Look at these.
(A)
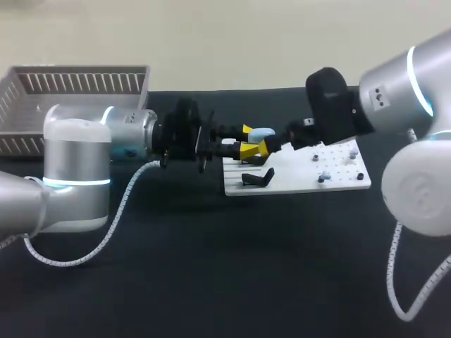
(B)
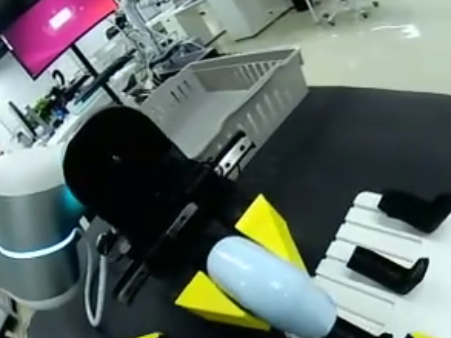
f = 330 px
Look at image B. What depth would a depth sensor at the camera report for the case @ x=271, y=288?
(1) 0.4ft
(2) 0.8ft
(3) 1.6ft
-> 1
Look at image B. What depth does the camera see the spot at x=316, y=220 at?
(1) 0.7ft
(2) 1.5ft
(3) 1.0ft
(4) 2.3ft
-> 3
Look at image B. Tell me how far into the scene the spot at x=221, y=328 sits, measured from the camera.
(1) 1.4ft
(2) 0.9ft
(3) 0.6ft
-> 2
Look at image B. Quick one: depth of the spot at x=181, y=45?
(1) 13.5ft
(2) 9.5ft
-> 2
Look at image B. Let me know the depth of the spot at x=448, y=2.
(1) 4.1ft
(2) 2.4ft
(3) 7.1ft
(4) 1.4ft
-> 3
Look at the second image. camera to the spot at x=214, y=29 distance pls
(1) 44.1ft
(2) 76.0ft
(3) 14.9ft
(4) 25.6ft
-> 3
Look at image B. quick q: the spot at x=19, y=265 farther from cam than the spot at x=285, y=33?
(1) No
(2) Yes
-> 1
